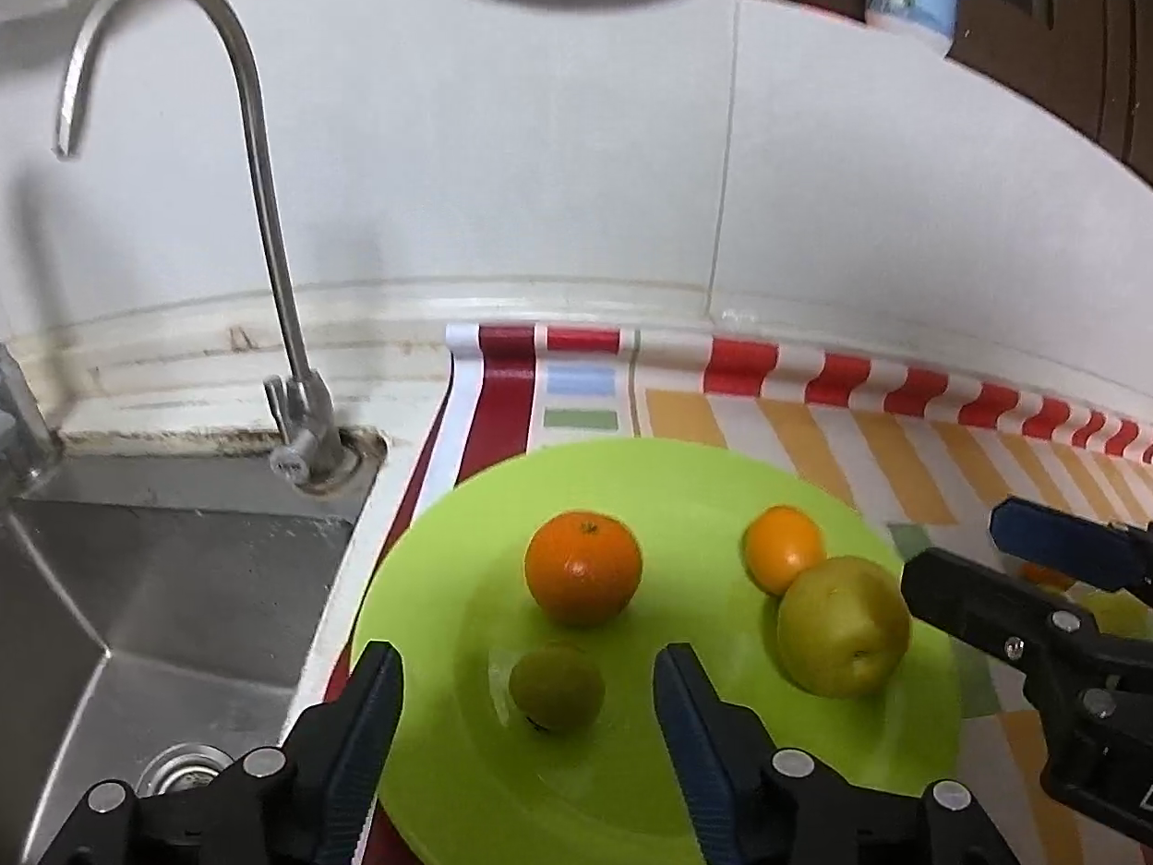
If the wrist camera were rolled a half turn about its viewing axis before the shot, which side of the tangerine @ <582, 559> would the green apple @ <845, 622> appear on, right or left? left
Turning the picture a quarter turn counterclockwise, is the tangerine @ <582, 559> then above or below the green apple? below
